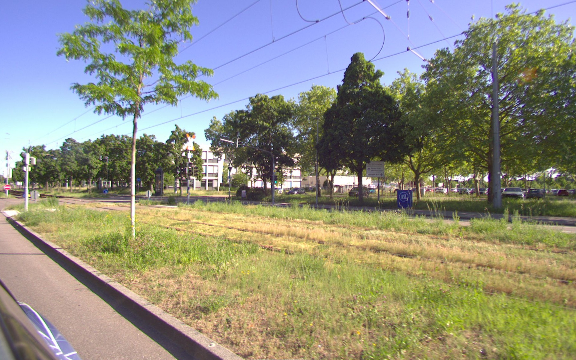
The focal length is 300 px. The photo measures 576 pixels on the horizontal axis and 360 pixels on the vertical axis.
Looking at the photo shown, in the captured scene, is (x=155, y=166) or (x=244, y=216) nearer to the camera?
(x=244, y=216)

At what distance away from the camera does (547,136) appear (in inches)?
826

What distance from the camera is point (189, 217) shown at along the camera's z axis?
1299 cm

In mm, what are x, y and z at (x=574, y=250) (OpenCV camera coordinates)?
(6427, 1522, 6600)

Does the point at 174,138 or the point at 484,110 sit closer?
the point at 484,110

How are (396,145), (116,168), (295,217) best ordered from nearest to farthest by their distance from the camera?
1. (295,217)
2. (396,145)
3. (116,168)

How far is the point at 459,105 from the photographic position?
2268 cm

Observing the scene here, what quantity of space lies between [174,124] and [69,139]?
18.1m

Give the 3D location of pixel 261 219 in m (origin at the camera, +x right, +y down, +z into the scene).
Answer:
(-0.90, 1.64, 12.35)

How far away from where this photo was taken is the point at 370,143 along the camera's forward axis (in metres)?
25.4

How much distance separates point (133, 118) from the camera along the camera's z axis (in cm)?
651

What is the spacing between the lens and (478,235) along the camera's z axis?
344 inches

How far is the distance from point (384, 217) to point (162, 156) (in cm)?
4638

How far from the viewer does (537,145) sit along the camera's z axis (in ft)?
63.4

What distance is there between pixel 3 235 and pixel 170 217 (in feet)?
18.3

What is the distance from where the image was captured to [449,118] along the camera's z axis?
977 inches

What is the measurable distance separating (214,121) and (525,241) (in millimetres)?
35578

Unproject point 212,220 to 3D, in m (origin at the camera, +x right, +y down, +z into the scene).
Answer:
(-2.94, 1.64, 12.31)

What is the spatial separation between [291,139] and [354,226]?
32.1m

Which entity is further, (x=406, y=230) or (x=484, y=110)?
(x=484, y=110)

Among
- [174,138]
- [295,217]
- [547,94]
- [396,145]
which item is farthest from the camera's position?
[174,138]

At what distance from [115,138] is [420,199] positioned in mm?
75569

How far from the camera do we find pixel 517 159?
28205 mm
